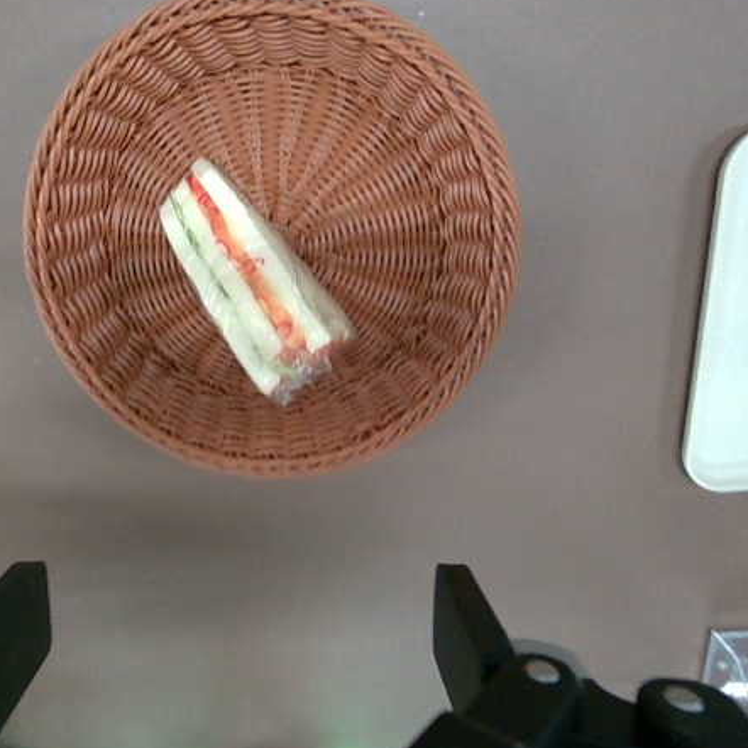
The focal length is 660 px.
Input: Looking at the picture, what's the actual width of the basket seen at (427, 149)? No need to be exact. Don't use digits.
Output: twenty-nine centimetres
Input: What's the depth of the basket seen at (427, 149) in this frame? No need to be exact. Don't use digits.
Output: forty centimetres
